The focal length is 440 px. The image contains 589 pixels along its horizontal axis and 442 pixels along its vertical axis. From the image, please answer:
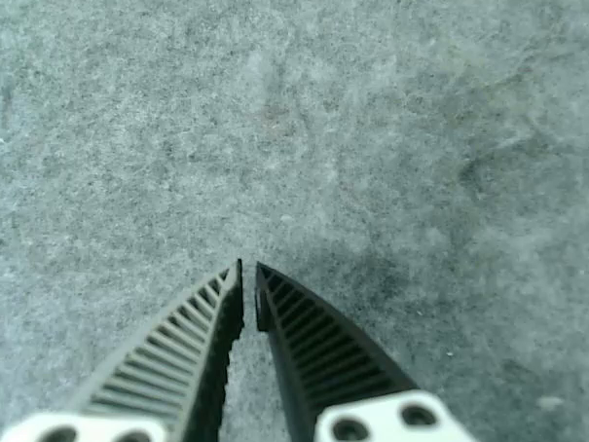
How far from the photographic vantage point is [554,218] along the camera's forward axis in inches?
6.07

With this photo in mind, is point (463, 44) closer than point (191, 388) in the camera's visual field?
No

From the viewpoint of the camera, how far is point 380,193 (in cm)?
16.1

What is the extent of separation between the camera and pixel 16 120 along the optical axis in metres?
0.174

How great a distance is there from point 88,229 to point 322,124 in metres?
0.096

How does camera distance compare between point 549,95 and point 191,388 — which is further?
point 549,95

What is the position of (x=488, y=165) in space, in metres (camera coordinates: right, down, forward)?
(0.070, -0.020, 0.160)

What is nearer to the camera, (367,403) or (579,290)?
(367,403)

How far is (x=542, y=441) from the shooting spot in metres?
0.140

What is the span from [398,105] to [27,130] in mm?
144

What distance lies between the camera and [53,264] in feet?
0.531

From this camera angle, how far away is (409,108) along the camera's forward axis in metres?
0.167

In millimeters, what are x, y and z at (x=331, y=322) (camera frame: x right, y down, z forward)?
(9, 25, 107)

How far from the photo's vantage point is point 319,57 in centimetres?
17.3

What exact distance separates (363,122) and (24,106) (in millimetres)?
134

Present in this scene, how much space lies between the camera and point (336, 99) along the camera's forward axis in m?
0.170

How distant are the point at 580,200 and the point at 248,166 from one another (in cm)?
11.8

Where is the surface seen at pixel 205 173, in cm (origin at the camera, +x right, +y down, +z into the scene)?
(-3.3, -1.8, 16.6)

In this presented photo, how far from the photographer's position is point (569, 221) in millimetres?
153

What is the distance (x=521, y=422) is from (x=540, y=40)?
0.452 ft

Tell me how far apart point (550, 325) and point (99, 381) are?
0.138 m
